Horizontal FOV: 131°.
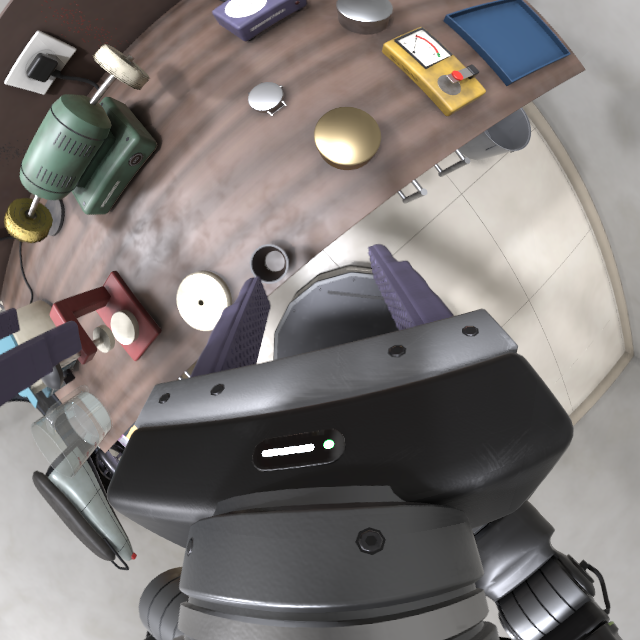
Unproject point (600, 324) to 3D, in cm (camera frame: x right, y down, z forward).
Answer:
(168.4, 2.7, 107.8)

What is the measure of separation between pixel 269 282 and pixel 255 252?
3.5 centimetres

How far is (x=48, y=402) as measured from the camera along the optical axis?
1123 millimetres

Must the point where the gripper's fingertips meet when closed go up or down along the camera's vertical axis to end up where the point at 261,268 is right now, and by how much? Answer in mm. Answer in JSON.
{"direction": "up", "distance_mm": 29}

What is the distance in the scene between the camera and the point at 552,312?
108.9cm

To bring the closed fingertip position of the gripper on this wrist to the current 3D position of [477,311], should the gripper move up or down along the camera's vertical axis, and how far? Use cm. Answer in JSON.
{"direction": "down", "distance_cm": 2.6}

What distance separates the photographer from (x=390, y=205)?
3.337 feet

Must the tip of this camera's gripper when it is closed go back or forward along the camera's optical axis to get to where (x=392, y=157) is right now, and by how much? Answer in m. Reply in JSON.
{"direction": "forward", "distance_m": 0.090}

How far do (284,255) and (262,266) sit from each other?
0.038 meters

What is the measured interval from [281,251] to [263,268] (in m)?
0.038

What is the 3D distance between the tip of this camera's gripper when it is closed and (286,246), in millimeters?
145

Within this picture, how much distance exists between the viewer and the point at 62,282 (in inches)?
13.58

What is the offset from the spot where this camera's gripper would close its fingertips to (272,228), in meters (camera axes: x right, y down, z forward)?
(-0.053, -0.077, 0.123)

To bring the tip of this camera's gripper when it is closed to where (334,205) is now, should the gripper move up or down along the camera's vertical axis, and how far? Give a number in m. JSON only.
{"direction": "up", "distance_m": 0.100}

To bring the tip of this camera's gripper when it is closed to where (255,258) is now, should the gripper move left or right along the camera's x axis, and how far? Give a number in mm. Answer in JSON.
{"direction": "left", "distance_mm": 68}

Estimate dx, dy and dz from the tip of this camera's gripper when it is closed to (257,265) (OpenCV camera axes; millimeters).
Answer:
(-67, -31, 115)

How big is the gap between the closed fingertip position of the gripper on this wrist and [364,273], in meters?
0.702

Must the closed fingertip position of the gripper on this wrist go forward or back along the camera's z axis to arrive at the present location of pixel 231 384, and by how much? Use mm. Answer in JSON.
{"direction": "back", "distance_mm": 109}

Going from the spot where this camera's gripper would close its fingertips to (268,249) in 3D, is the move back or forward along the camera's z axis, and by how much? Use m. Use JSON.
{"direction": "forward", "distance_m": 0.112}

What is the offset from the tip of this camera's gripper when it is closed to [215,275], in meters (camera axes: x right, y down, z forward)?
(-0.124, -0.025, 0.135)
